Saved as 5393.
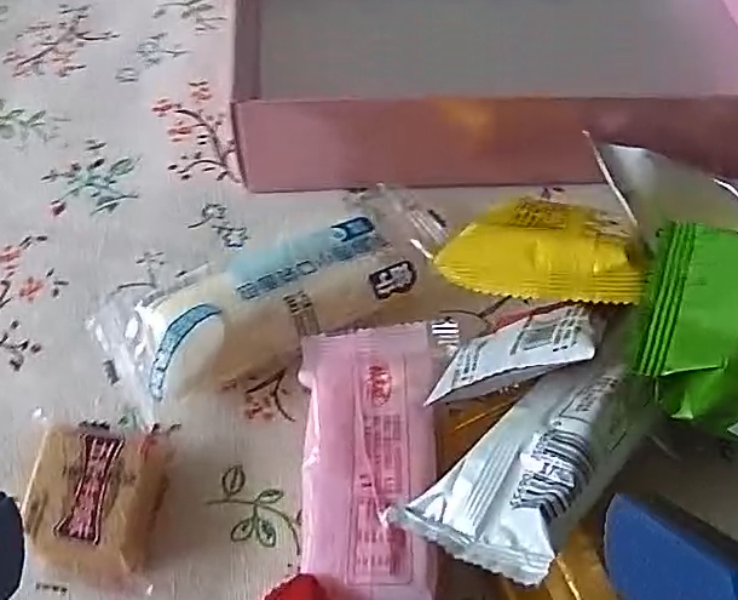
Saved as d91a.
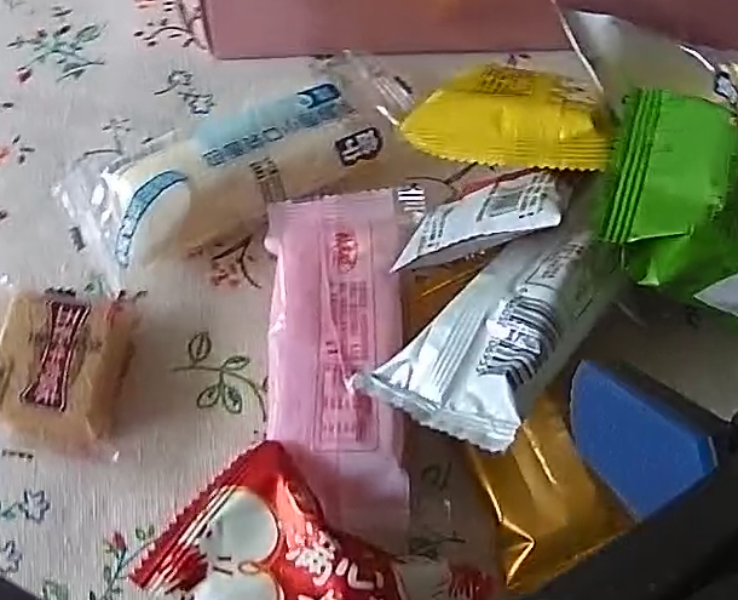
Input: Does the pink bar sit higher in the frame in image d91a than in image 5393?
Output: yes
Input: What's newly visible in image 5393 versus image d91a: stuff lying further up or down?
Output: up
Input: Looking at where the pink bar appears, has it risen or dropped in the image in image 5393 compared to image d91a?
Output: dropped
